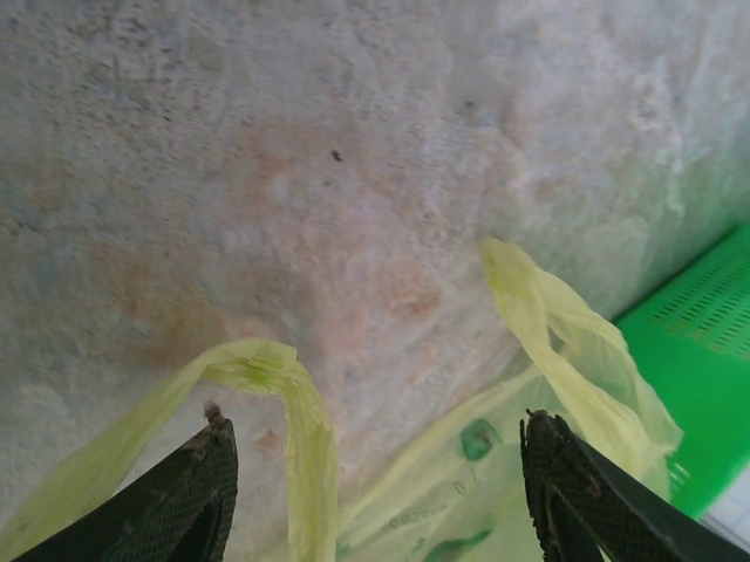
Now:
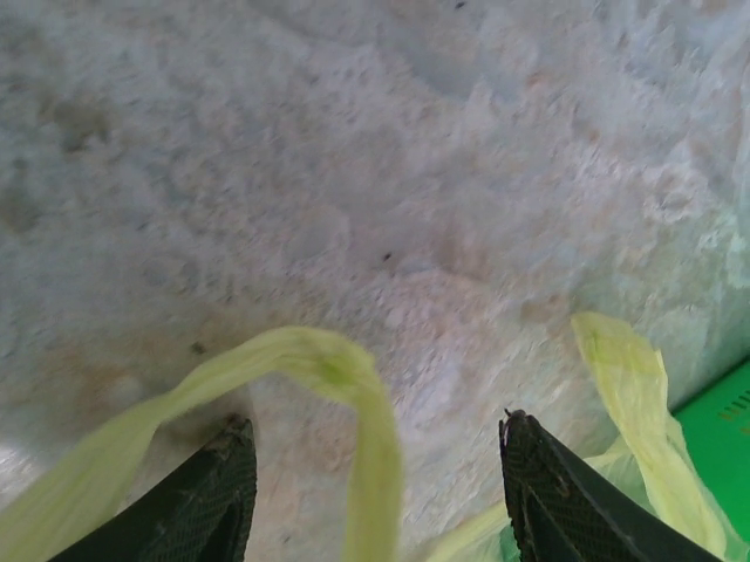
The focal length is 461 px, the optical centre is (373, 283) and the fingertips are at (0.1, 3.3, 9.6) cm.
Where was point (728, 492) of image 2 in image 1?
[661, 381]
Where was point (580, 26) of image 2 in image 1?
out of view
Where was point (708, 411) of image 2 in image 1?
[642, 319]
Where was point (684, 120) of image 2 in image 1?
[668, 33]
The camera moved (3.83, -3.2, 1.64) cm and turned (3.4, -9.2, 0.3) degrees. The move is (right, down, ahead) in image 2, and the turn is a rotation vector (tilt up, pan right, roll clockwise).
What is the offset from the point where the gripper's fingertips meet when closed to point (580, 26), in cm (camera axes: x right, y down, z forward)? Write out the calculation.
In image 1: out of view, so can't triangulate
Depth by eye: about 9.2 cm
Right of the camera = (x - centre x) * depth / focal length = (580 - 373) * 9.2 / 461 = 4.1 cm
Down from the camera = (y - centre y) * depth / focal length = (26 - 283) * 9.2 / 461 = -5.1 cm
Offset = (right, down, depth) - fingertips = (4.1, -5.1, 9.2) - (0.1, 3.3, 9.6) = (4.0, -8.4, -0.4) cm
Would closing now pinch that exact spot? no
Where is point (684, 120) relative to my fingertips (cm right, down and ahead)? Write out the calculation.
In image 1: (668, 33)
Lens distortion: small
With the camera's turn undone = (668, 33) rotated by (-3.4, 9.2, -0.3) degrees = (772, 37)
Shift in x = 772 - 684 = 88 px
Pixels from centre = 772 - 373 = 399 px
Depth = (focal length * move right - pixels from centre * move ahead) / shift = (461 * 3.83 - 399 * 1.64) / 88 = (1765.63 - 654.36) / 88 = 1111.27 / 88 = 12.6 cm
Right of the camera: about 8.6 cm
Down from the camera: about -4.6 cm
Offset = (right, down, depth) - fingertips = (8.6, -4.6, 12.6) - (0.1, 3.3, 9.6) = (8.5, -7.9, 3.0) cm
Would closing now pinch that exact spot? no
